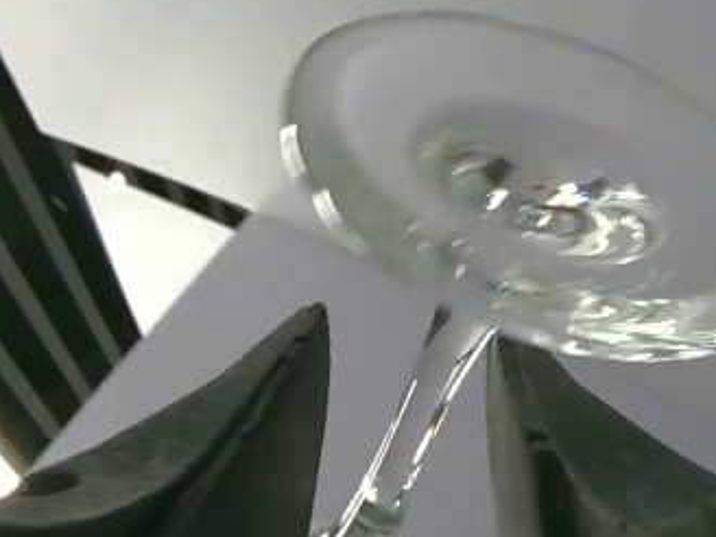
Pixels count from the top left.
Is the gap between the camera and pixel x=276, y=420 smaller than 15 cm? (Y/N) Answer: Y.
camera to pixel x=103, y=110 distance pls
Give it in cm. Reply in plain English. Answer: Depth: 99.1 cm.
Find the distance between pixel x=101, y=503 and the camera. Give it in cm. Reply in plain English. Answer: Around 7.1 cm.
I want to know how far pixel x=254, y=442 is from the camera. Give it in cm. Reply in plain English. Answer: 10.0 cm.
Estimate the distance from the camera to pixel x=269, y=500. Give it in cm. Reply in plain English. Answer: I'd estimate 11.0 cm.
Which is closest to the camera between pixel x=269, y=374 and pixel x=5, y=77? Reply in plain English. Answer: Looks like pixel x=269, y=374.
